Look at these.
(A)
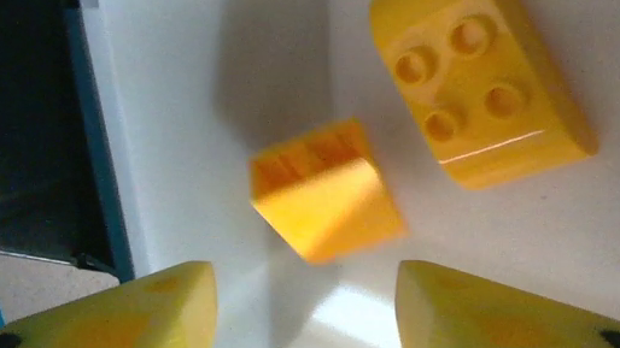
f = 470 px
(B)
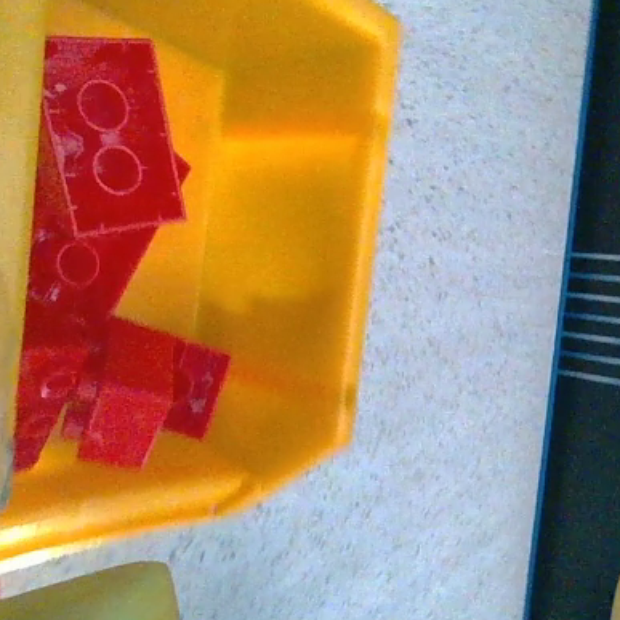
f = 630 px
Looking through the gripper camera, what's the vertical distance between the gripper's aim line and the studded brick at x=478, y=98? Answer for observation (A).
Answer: 2.7 cm up.
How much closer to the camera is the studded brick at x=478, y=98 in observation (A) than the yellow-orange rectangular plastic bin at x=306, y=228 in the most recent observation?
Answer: 10.6 cm.
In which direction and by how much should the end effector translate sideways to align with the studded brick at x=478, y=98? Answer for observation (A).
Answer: 3.9 cm right.
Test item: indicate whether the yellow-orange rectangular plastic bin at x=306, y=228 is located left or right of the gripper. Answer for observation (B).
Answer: Left.
